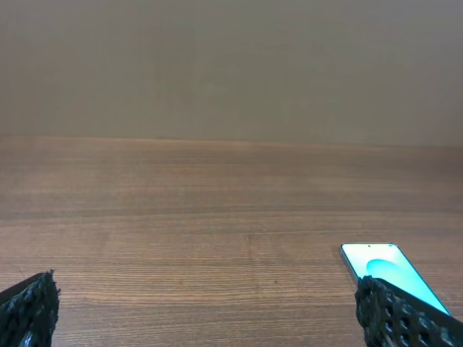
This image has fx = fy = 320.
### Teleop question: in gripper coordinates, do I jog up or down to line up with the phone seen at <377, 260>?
Down.

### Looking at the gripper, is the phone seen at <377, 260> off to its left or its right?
Right.

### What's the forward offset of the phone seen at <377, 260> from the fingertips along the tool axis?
About 206 mm.

